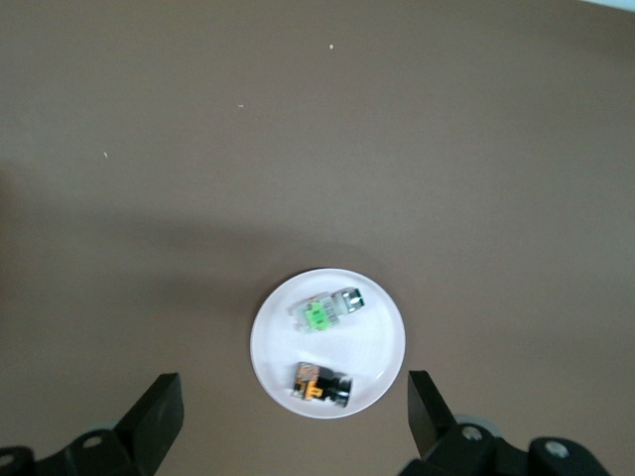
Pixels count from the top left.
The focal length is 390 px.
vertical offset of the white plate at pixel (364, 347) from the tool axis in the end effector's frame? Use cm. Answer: Down: 11.1 centimeters.
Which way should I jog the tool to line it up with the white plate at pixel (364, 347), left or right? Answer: Right.
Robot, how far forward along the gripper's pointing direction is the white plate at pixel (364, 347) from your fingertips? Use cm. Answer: 30.3 centimeters.
